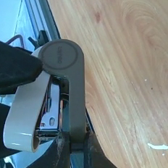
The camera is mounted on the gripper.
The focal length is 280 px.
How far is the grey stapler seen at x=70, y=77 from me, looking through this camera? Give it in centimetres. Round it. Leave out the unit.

15

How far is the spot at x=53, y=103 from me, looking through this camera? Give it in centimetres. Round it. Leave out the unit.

15

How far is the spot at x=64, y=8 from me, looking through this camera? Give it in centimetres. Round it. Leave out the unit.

53

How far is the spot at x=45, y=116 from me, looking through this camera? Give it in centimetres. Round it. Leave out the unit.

15

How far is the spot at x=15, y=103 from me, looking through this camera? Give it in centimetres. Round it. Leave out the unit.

15

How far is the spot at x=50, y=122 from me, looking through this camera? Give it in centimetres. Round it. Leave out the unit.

14

